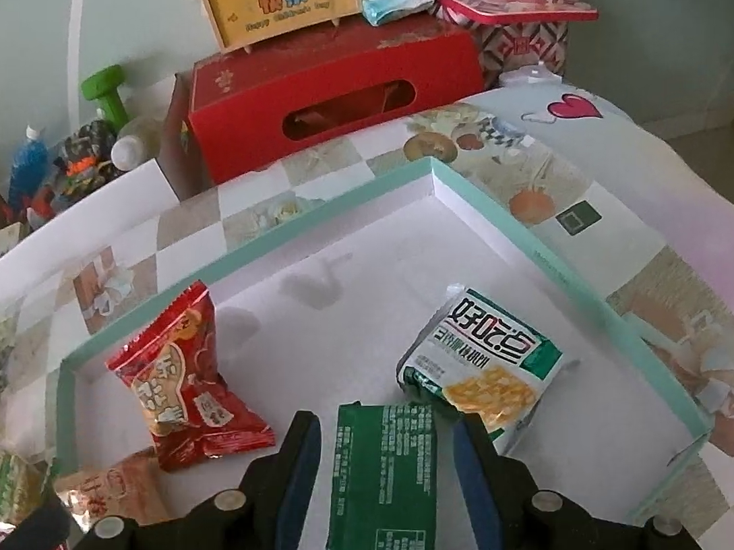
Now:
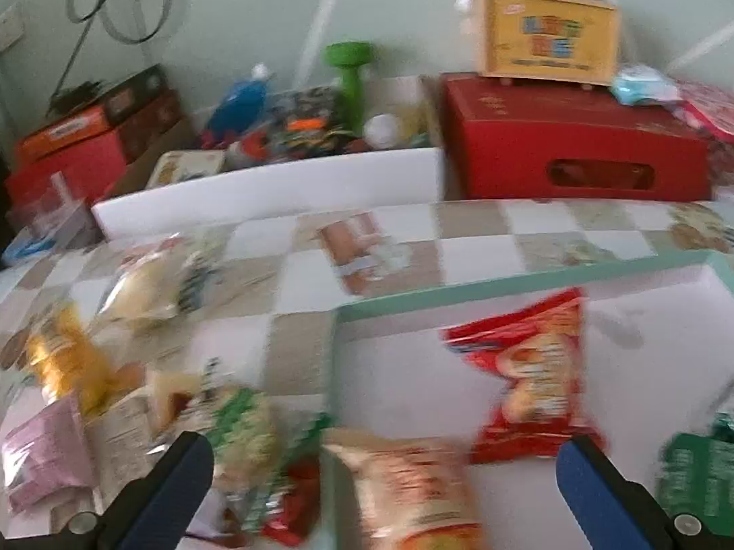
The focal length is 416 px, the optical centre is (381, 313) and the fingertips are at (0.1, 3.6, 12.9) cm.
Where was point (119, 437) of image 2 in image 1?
out of view
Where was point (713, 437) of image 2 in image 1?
[401, 398]
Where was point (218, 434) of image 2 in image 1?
out of view
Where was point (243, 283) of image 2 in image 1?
[29, 352]
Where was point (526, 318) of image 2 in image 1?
[164, 329]
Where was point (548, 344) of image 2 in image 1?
[162, 357]
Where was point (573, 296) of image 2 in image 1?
[196, 293]
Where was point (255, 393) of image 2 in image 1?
[12, 456]
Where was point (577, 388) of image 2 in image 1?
[195, 392]
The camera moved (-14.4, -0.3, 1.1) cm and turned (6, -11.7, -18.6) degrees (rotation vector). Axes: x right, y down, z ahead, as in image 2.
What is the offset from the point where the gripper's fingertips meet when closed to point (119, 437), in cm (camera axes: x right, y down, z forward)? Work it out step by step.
In image 1: out of view, so can't triangulate
Estimated depth ≈ 20.6 cm
Right of the camera ≈ -15.7 cm
Down from the camera ≈ 7.5 cm
Offset = (right, down, depth) - fingertips = (-15.7, 7.5, 20.6) - (0.1, 3.6, 12.9) = (-15.8, 3.9, 7.7) cm
Is that point where the fingertips would close? no
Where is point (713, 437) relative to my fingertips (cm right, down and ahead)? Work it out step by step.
In image 1: (401, 398)
Lens distortion: too large to triangulate
Estimated depth ≈ 16.0 cm
Right of the camera ≈ 17.6 cm
Down from the camera ≈ 6.5 cm
Offset = (right, down, depth) - fingertips = (17.6, 6.5, 16.0) - (0.1, 3.6, 12.9) = (17.5, 2.9, 3.1) cm
Is that point where the fingertips would close? no
